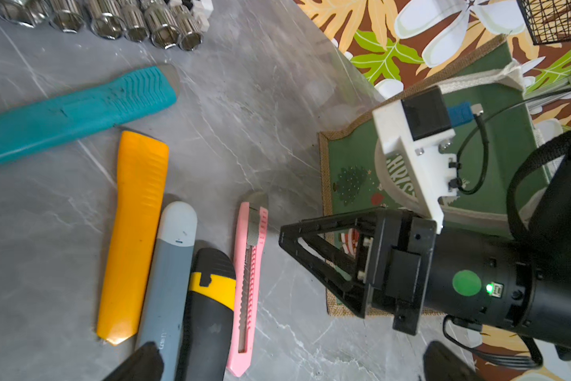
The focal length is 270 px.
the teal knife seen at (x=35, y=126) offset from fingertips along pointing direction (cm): 10.7
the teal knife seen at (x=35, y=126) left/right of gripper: left
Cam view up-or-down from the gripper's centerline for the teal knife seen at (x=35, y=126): up
